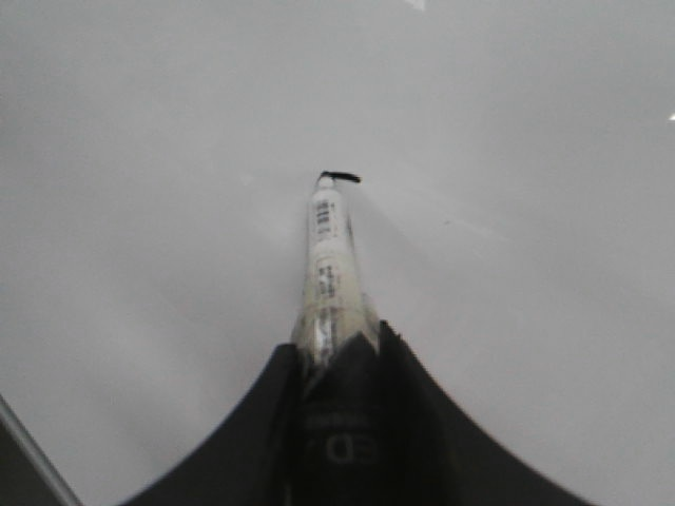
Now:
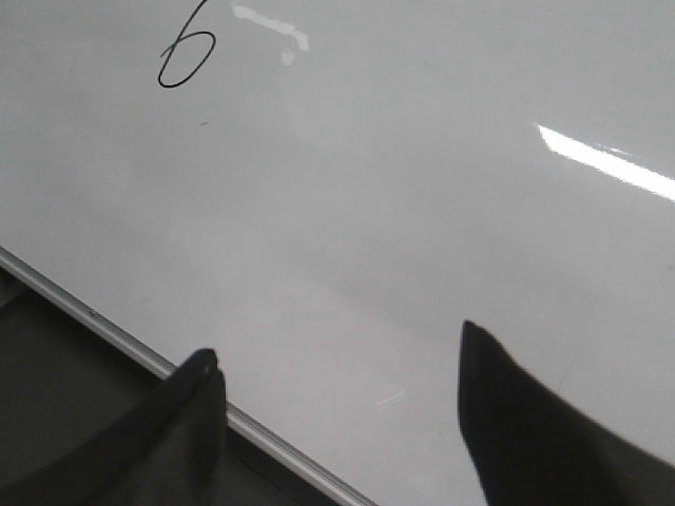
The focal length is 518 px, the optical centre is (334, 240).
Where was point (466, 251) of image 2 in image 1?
out of view
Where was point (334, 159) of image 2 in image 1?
out of view
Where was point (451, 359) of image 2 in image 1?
out of view
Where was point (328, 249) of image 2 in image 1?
out of view
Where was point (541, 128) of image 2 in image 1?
out of view
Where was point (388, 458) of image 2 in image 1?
out of view
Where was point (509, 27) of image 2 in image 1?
out of view
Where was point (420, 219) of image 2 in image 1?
out of view
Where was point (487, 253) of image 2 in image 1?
out of view
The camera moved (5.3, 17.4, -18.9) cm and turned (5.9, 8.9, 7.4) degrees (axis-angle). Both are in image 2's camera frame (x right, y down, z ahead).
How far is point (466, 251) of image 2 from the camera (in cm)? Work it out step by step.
Match in image 1: out of view, so can't triangulate
Depth ≈ 33.8 cm
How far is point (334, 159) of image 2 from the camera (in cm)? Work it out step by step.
Match in image 1: out of view, so can't triangulate
Depth ≈ 36.5 cm
